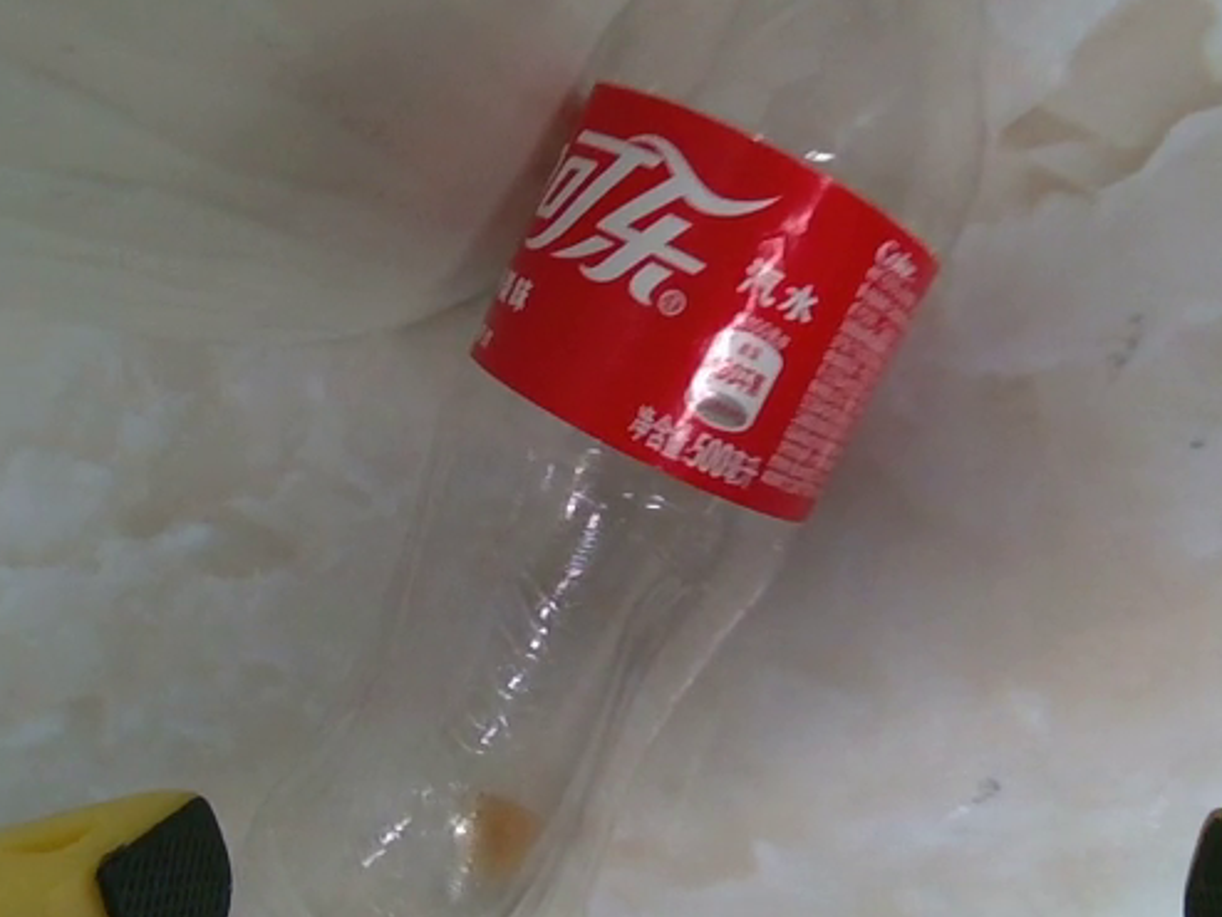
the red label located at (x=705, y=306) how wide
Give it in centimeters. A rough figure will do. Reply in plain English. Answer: The width of the red label located at (x=705, y=306) is 5 cm.
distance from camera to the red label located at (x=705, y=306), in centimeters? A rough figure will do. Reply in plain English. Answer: The camera sees the red label located at (x=705, y=306) at a depth of 13 cm.
